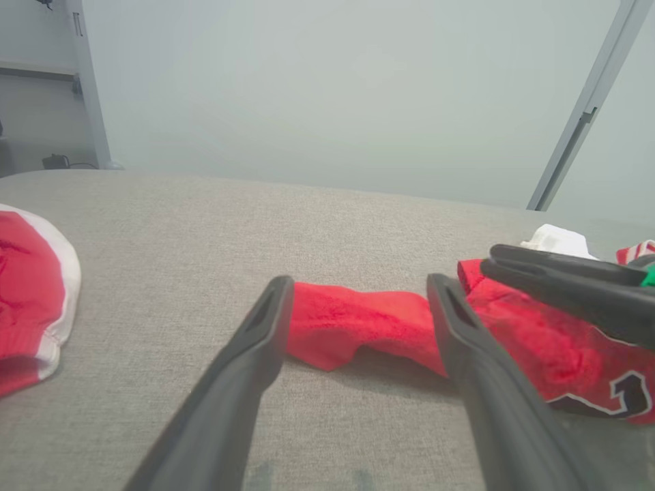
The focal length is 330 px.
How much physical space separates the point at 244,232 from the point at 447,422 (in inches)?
8.84

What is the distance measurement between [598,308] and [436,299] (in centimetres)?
10.3

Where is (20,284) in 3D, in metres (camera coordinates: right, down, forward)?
(-0.187, 0.024, 0.216)

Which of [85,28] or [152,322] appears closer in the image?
[152,322]

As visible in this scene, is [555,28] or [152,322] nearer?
[152,322]

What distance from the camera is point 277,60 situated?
630mm

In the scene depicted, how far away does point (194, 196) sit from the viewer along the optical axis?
1.224ft

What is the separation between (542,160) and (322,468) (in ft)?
2.755

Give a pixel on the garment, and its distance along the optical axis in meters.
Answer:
[352,320], 0.172 meters

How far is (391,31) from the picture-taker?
605mm

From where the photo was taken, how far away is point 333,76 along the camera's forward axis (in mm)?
645

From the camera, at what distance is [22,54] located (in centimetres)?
233.0

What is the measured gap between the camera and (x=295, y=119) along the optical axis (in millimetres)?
688

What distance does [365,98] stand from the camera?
2.189ft

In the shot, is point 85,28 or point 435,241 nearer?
point 435,241

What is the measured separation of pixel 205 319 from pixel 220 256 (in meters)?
0.068

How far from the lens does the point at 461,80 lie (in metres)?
0.649

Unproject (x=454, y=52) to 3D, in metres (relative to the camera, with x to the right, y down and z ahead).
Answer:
(0.241, -0.368, 0.623)
